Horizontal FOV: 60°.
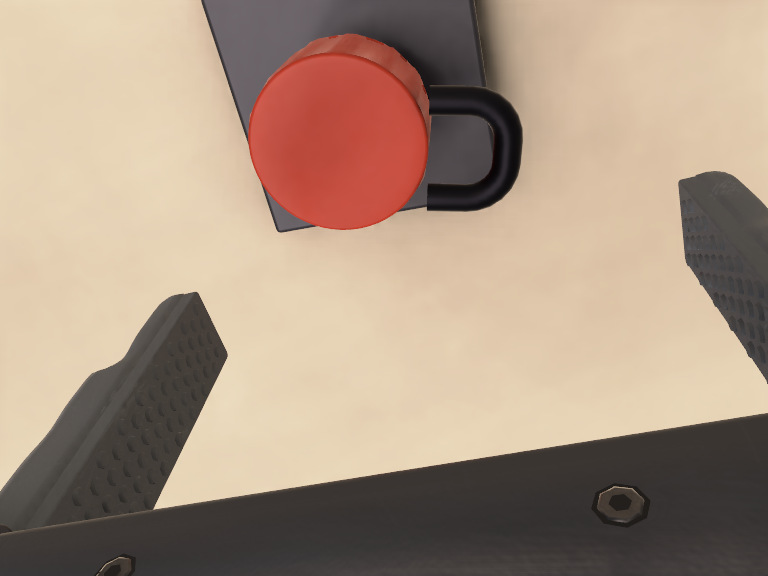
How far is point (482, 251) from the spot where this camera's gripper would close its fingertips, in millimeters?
131

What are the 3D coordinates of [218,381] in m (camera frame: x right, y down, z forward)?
(-0.081, 0.046, 0.329)

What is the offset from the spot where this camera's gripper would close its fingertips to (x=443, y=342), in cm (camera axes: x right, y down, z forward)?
(1.7, 2.8, 15.1)

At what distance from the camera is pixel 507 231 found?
27.7 centimetres

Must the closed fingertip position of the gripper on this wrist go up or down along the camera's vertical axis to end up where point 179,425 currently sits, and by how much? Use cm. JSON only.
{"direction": "down", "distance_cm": 3.2}

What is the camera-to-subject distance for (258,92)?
239 millimetres

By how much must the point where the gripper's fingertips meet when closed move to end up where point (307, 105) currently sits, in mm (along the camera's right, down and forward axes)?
(-32, -48, 30)

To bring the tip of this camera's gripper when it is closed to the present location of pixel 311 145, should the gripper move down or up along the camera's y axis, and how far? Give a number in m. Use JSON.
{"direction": "up", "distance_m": 0.038}

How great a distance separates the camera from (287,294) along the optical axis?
301mm

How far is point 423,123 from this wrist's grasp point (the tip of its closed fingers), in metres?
0.052

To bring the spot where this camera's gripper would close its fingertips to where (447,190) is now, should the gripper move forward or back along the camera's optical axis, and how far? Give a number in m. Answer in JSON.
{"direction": "forward", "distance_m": 0.035}

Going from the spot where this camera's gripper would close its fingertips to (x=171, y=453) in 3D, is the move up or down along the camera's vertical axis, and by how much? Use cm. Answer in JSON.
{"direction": "down", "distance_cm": 3.7}

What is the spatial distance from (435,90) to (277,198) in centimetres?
5.7

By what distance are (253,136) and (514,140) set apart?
7.3cm

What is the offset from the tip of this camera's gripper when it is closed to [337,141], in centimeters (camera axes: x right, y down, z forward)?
(-2.4, -3.9, 3.4)

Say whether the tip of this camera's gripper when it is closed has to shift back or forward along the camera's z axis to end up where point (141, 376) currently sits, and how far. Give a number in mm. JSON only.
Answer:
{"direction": "back", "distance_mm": 23}

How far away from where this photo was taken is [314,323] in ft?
1.009

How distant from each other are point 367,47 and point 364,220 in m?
0.050

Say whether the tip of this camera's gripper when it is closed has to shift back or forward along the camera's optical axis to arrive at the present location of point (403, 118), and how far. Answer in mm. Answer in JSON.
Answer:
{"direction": "forward", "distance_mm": 30}

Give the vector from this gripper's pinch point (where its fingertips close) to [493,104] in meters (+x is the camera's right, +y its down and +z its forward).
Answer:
(0.018, -0.046, 0.021)
